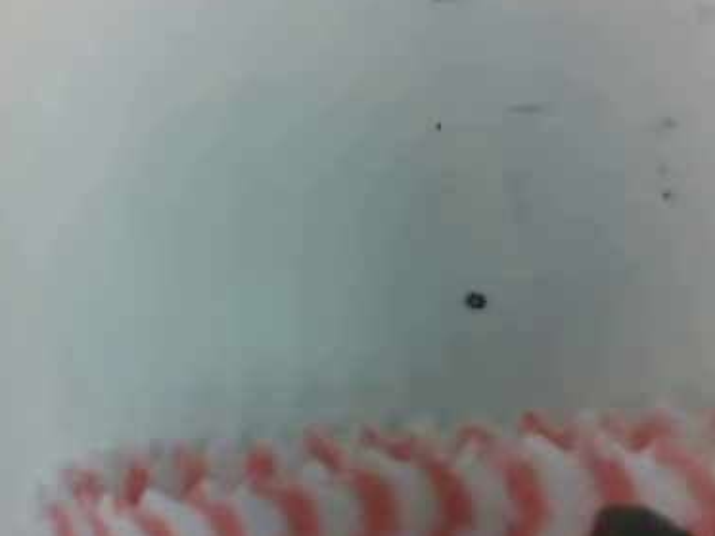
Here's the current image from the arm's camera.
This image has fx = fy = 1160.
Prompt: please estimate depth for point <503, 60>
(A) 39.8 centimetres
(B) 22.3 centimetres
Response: (B)

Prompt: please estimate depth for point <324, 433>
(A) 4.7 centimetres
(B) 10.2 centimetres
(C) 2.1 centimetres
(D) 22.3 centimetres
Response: (D)

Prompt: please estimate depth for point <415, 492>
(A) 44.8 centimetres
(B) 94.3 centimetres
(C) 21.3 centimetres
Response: (C)

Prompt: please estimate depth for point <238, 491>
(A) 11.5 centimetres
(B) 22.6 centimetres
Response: (B)

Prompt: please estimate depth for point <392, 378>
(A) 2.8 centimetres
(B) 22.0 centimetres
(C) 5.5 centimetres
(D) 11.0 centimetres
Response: (B)

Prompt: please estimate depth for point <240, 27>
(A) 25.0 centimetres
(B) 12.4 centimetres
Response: (A)

